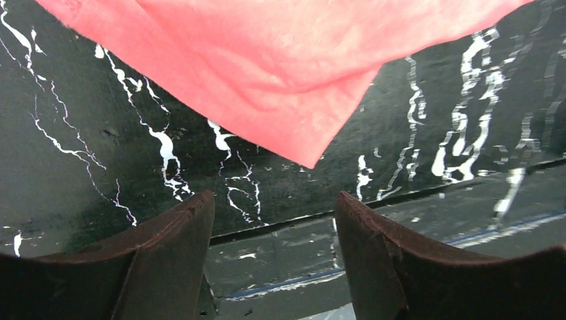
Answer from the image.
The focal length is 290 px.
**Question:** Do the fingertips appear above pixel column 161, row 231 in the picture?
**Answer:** yes

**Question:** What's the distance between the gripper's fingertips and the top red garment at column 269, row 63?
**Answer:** around 2.8 inches

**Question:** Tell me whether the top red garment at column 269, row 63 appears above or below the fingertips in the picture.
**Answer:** above

